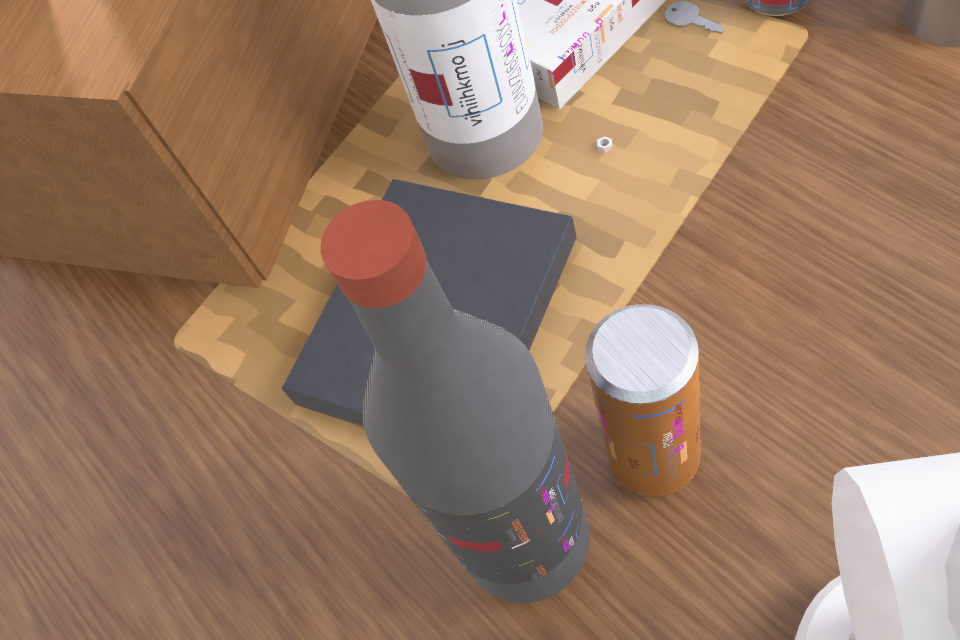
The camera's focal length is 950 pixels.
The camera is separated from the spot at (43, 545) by 61 cm.
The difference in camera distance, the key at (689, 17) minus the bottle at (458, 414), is 37 cm.
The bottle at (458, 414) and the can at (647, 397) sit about 12 cm from each other.
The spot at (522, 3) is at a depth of 71 cm.
